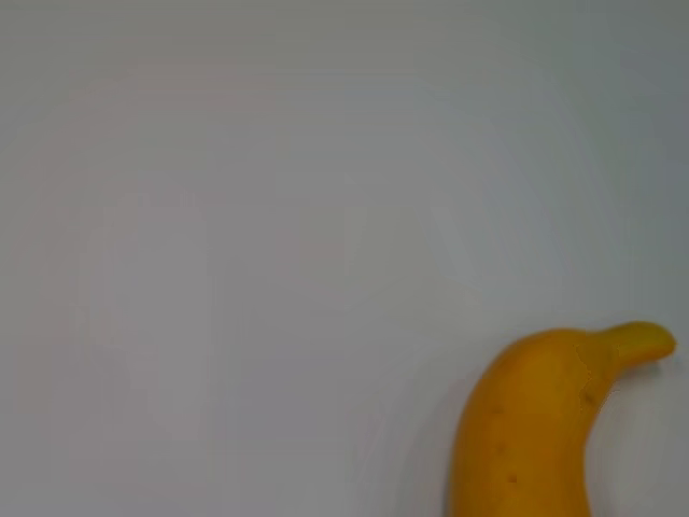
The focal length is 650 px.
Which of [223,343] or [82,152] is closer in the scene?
[223,343]

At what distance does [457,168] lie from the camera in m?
0.326

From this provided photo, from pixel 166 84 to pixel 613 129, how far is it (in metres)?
0.246

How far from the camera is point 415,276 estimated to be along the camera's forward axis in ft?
0.919

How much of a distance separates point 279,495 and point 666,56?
1.094 ft

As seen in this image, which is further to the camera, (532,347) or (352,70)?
(352,70)

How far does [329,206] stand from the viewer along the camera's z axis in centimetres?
31.0

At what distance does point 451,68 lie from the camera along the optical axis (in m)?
0.383

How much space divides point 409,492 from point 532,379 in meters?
0.055

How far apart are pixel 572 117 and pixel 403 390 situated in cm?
19.2

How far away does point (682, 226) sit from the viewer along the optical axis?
0.969 feet

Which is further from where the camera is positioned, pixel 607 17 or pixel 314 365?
pixel 607 17

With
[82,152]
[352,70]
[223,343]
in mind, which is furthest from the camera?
[352,70]

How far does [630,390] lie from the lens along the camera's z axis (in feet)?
0.802

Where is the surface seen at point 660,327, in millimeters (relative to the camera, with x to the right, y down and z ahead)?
(117, 24, 239)

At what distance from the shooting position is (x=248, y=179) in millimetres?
324

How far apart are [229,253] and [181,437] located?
3.49 inches

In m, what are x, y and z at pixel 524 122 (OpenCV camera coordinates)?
(0.099, -0.074, 0.348)

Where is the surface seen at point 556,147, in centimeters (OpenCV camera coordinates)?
(11.1, -5.8, 33.4)

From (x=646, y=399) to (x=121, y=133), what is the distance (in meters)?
0.278

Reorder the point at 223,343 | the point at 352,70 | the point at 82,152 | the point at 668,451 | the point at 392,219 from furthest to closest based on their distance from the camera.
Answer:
the point at 352,70 > the point at 82,152 > the point at 392,219 > the point at 223,343 > the point at 668,451

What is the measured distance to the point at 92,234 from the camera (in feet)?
0.986

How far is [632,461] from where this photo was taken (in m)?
0.227
